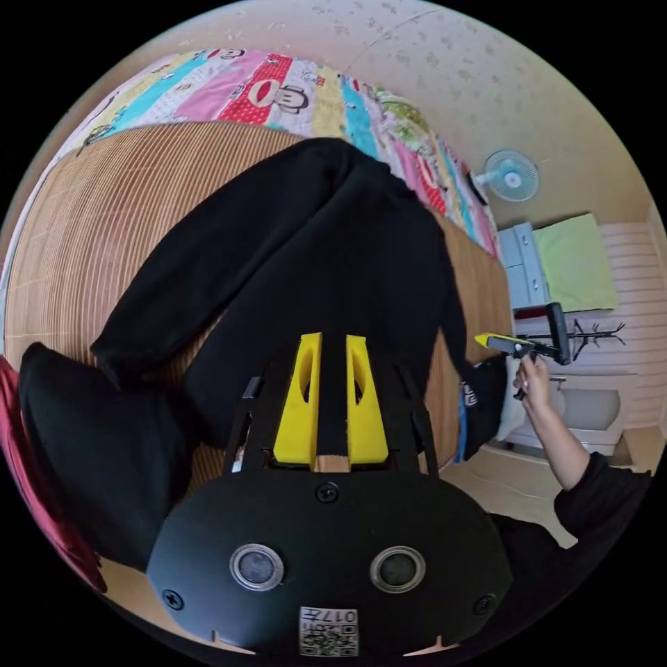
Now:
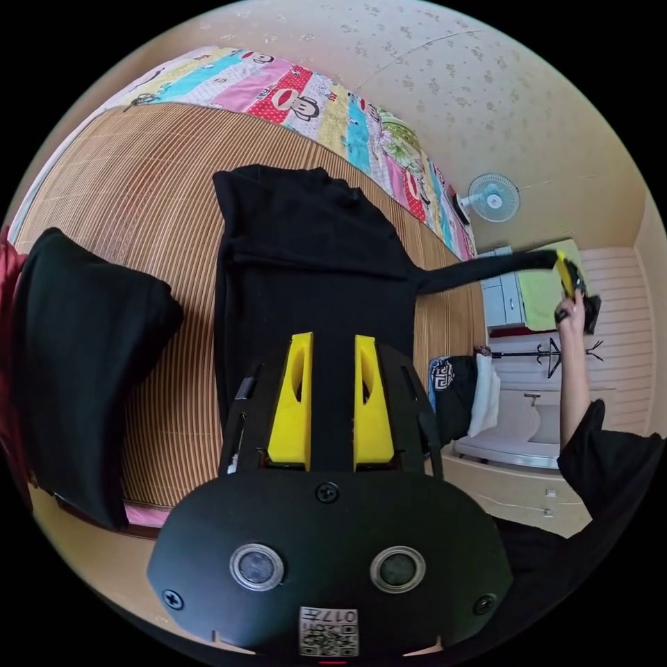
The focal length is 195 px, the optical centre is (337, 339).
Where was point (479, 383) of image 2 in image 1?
[508, 385]
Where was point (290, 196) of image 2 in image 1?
[291, 225]
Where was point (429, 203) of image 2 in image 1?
[446, 190]
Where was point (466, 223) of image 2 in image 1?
[484, 204]
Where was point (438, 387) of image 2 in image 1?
[468, 403]
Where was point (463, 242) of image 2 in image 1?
[485, 227]
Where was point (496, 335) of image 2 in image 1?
[521, 317]
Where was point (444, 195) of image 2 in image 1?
[458, 175]
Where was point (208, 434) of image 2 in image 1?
hidden
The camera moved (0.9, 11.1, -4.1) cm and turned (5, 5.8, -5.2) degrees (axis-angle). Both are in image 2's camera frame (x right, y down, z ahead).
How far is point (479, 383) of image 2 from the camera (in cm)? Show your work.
Same point in image 1: (508, 385)
Lens distortion: too large to triangulate
Depth: about 61.6 cm
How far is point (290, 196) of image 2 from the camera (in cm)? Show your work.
Same point in image 1: (291, 225)
Lens distortion: too large to triangulate
Depth: about 28.6 cm
